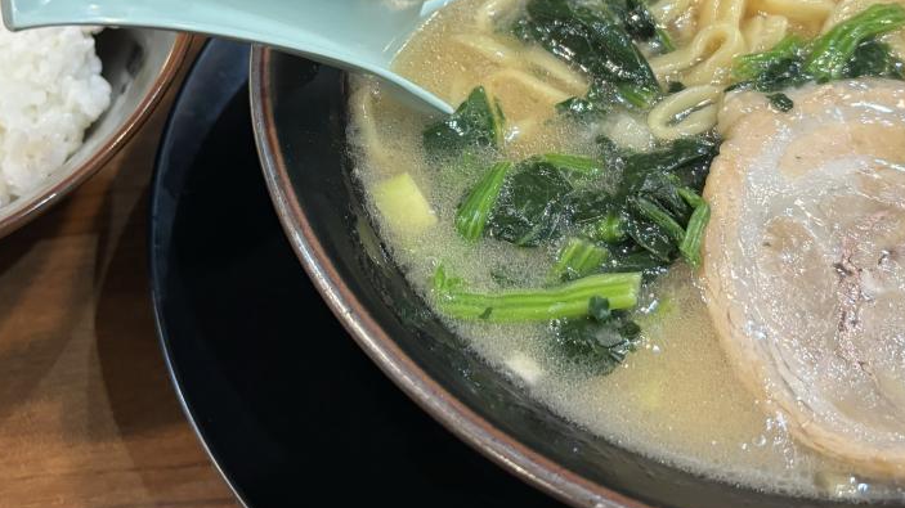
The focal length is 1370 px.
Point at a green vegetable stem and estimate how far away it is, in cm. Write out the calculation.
Pixel: (536, 299)
Endpoints: (435, 305), (637, 293)
Apparent size = √((637 - 435)² + (305 - 293)²) = 202 px
Real size ≈ 4.1 cm
Distance from the camera = focal length · real size / apparent size = 1370 · 4.1 / 202 = 27.8 cm
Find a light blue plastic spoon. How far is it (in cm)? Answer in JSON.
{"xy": [223, 3], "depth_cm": 28.3}
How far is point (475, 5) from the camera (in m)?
0.335
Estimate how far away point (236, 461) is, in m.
0.276
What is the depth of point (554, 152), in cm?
30.6
